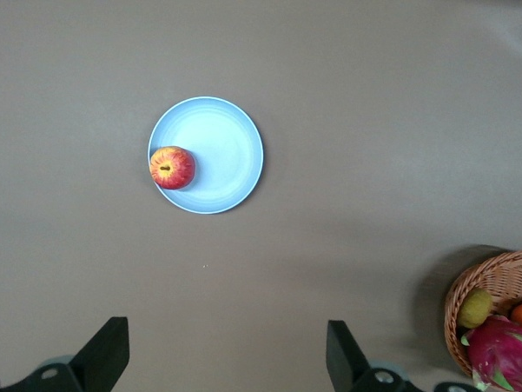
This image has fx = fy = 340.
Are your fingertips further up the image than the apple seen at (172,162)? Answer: No.
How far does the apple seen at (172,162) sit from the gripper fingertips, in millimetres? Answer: I estimate 423 millimetres.
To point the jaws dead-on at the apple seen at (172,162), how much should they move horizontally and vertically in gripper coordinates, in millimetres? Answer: You'd move 115 millimetres left and 108 millimetres up.
